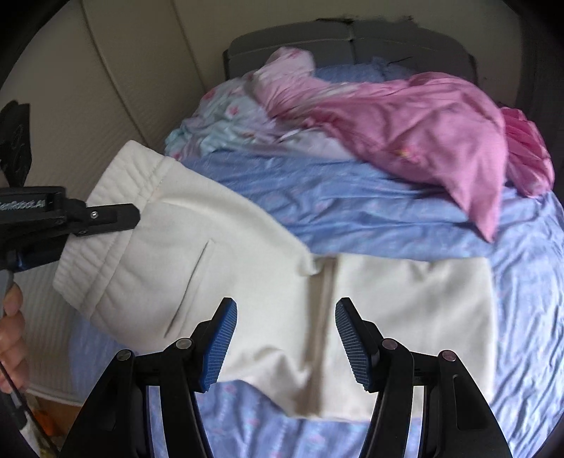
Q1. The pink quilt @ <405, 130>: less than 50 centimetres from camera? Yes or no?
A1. yes

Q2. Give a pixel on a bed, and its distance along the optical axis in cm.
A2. <388, 197>, 37.8 centimetres

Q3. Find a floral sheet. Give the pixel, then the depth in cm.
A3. <226, 127>, 64.0 centimetres

